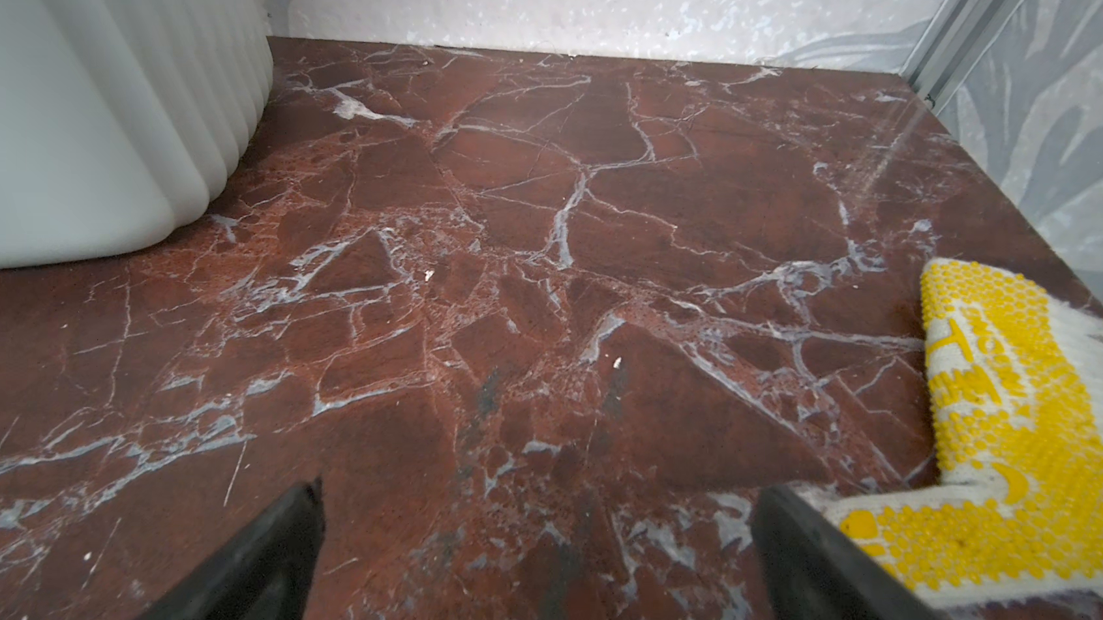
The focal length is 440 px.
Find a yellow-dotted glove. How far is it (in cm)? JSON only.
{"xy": [1046, 512], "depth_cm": 14.7}
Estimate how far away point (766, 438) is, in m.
0.176
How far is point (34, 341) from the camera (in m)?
0.198
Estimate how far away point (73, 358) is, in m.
0.194
